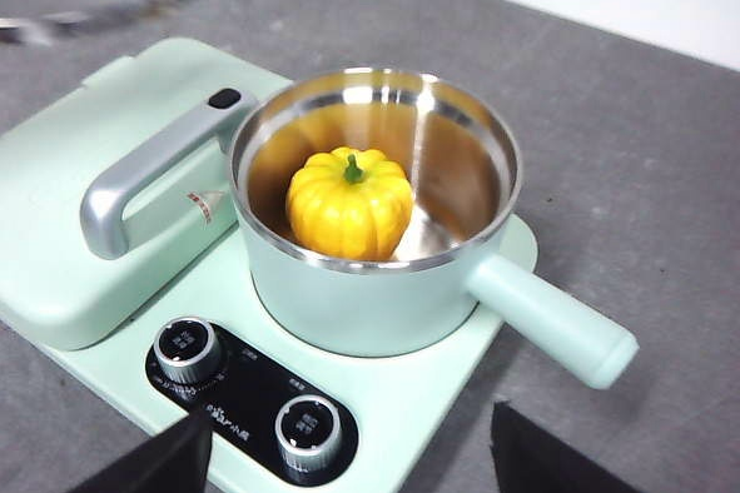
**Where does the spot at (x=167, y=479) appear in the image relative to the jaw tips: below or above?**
In the image, the spot at (x=167, y=479) is below the jaw tips.

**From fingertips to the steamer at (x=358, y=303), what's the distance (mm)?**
Roughly 163 millimeters.

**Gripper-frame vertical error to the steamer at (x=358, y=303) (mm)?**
Move the gripper 38 millimeters down.

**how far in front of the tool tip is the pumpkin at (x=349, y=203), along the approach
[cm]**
Looks like 22.5 centimeters.

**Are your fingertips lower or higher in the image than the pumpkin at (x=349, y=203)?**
In the image, the fingertips appear lower than the pumpkin at (x=349, y=203).

